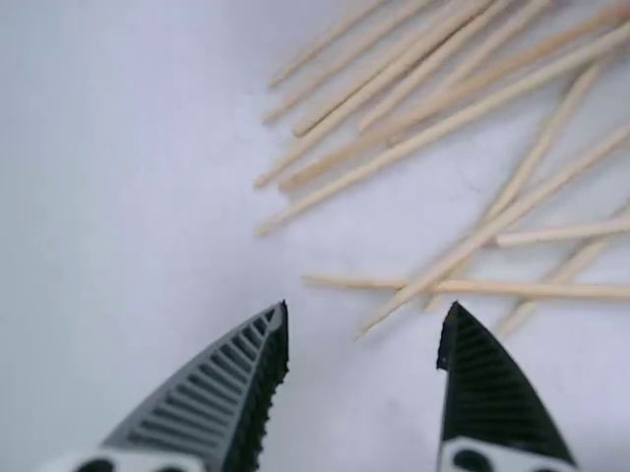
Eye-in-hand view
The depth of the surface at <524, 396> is 9 centimeters.
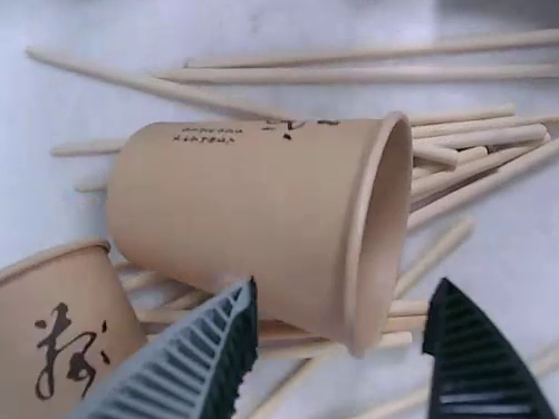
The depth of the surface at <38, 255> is 15 centimeters.
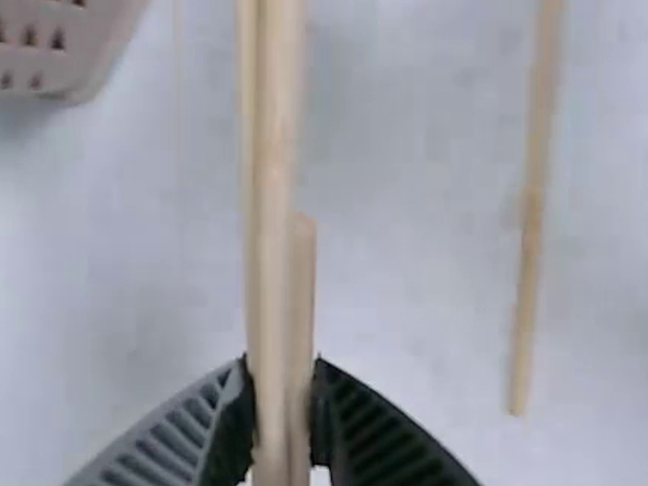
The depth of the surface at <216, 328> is 24 centimeters.
